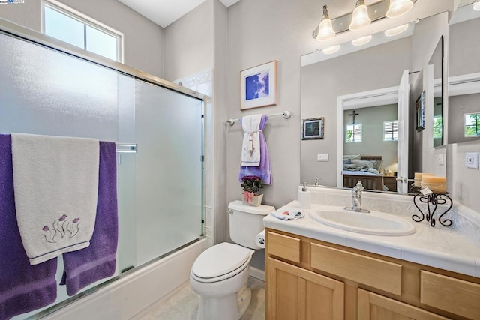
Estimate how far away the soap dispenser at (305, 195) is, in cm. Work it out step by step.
Opposite edges: (304, 182), (304, 209)
True size ≈ 18.4 cm
Size in pixels = 209 − 182 = 27 px
Focal length ≈ 190 px
Distance = focal length × true size / size in pixels = 190 × 18.4 / 27 = 129.5 cm
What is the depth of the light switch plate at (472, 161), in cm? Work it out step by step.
Opposite edges: (471, 152), (471, 168)
True size ≈ 7.4 cm
Size in pixels = 168 − 152 = 16 px
Distance = focal length × true size / size in pixels = 190 × 7.4 / 16 = 87.9 cm
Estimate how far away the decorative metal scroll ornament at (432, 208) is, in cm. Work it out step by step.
Opposite edges: (413, 203), (453, 203)
True size ≈ 21.2 cm
Size in pixels = 453 − 413 = 40 px
Distance = focal length × true size / size in pixels = 190 × 21.2 / 40 = 100.7 cm
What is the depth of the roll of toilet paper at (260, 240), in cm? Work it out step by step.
Opposite edges: (263, 229), (263, 248)
True size ≈ 13.2 cm
Size in pixels = 248 − 229 = 19 px
Distance = focal length × true size / size in pixels = 190 × 13.2 / 19 = 132.0 cm
